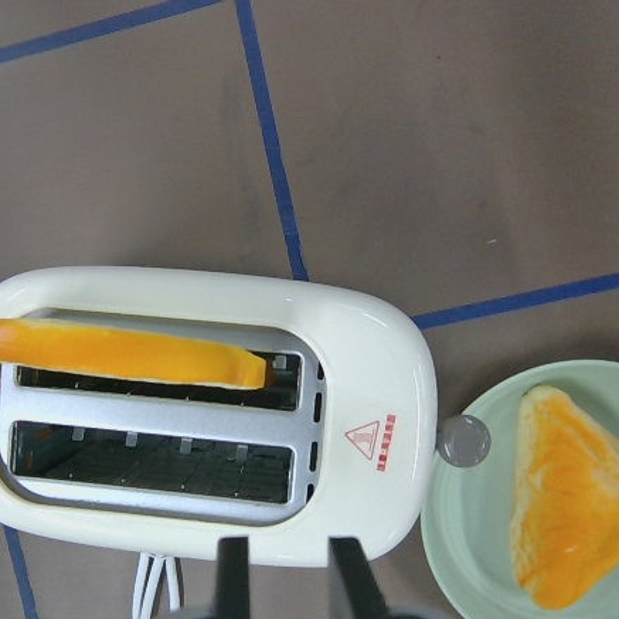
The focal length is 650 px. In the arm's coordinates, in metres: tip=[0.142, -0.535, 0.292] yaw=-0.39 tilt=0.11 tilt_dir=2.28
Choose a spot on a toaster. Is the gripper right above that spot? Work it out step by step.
Toaster: pixel (159, 468)
Where the gripper would land: (298, 458)
Offset right in the picture ~ -0.070 m
Offset up in the picture ~ -0.013 m
Picture right, in the arm's axes = (cos(yaw), sin(yaw)) = (cos(-0.39), sin(-0.39)) = (0.925, -0.380)
Picture up, in the arm's axes = (-sin(yaw), cos(yaw)) = (0.380, 0.925)
Move = offset right * picture right + offset up * picture up = -0.070 * (0.925, -0.380) + (-0.013) * (0.380, 0.925) = (-0.070, 0.015) m
New position = tip + move = (0.142, -0.535) + (-0.070, 0.015) = (0.072, -0.520) m
Distance to move = sqrt((-0.070)**2 + 0.015**2) = 0.072 m
Lined up (within 0.02 m)? 0.072 >= 0.02, so no
